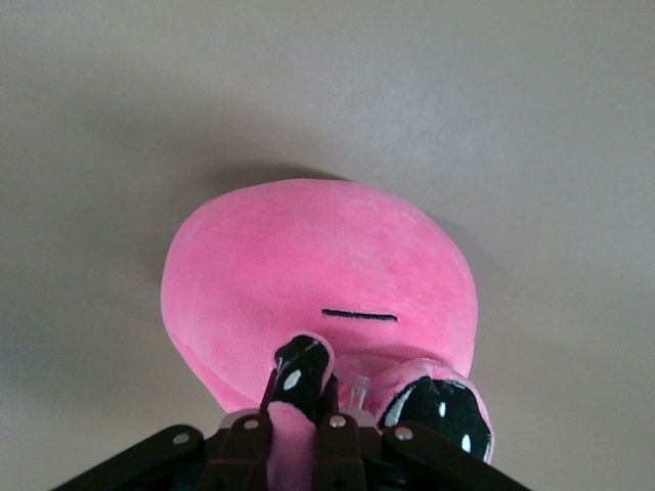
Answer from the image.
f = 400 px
**Between the toy at column 318, row 257 and point column 551, row 300, which is at greater depth? Tell me briefly.**
The more distant is point column 551, row 300.

**If I'm looking through this camera, how far away is point column 573, row 283? Tell me briefly.**
Approximately 0.320 metres.

**Find the depth of point column 23, row 149. Tell me briefly.**
Its depth is about 0.275 metres.

**Does point column 506, row 154 lie beyond 0.1 metres of the camera? Write 1 for yes and 0 for no.**
1

**Along the viewing direction, how far away is point column 13, row 309? Tell me briefly.**
Around 0.311 metres.

**What's the camera depth reading for point column 108, row 41? Tell me briefly.**
The depth is 0.257 metres.

**At what distance from the camera does point column 406, row 251 appear? Tell me briefly.**
Maybe 0.202 metres.

